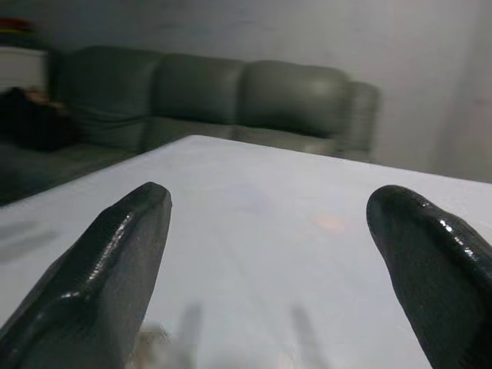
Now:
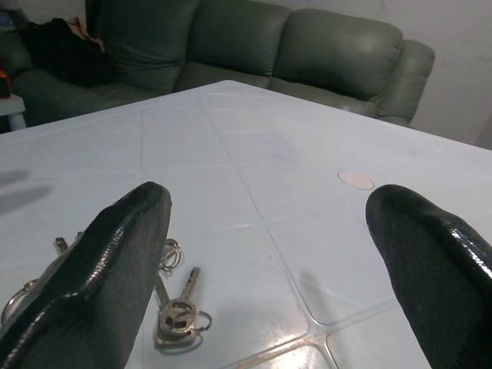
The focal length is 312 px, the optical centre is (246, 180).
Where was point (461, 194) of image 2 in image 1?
hidden
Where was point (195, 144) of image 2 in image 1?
hidden
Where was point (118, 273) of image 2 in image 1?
on the gripper
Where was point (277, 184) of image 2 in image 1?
[255, 238]
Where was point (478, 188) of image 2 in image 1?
hidden
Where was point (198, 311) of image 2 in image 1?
out of view
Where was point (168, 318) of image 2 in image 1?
out of view
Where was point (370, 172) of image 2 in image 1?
[341, 213]
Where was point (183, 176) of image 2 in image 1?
hidden
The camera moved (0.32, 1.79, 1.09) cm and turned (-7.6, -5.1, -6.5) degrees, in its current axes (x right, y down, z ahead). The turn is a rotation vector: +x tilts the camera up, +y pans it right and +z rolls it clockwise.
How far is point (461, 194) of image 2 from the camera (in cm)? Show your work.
Match in image 1: hidden, so can't triangulate
Depth by eye ≈ 43.5 cm
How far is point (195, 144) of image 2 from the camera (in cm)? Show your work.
Match in image 1: hidden, so can't triangulate
Depth by eye ≈ 42.3 cm
